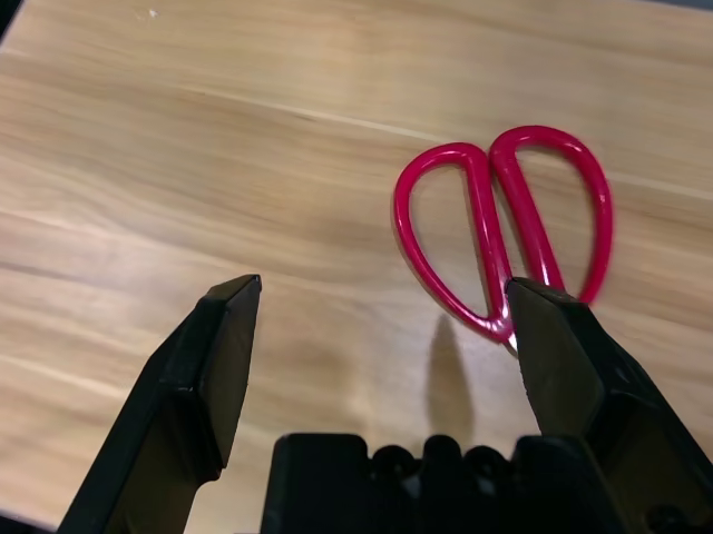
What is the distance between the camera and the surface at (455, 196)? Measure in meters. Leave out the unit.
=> 0.185
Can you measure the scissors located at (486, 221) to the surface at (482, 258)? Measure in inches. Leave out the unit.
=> 0.6
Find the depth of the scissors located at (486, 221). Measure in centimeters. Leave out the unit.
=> 17.5
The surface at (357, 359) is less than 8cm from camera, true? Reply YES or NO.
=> NO
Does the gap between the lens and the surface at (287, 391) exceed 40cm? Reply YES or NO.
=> NO
